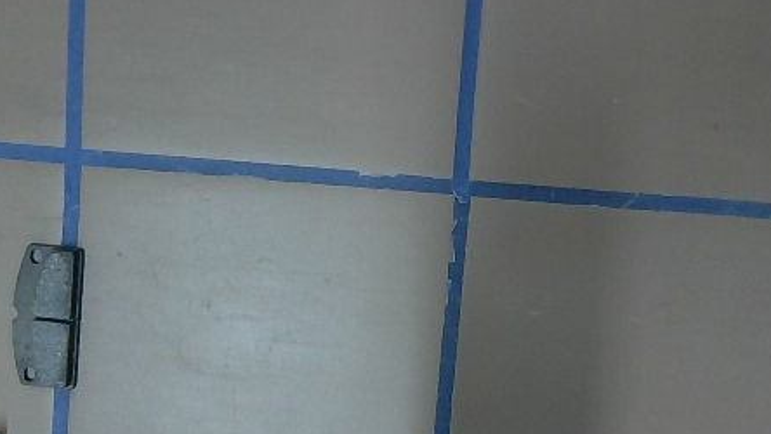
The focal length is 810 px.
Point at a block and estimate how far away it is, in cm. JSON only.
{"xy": [51, 316], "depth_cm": 49.8}
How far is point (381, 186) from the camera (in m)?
0.495
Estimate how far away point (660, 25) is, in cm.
48.3
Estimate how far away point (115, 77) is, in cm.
49.2
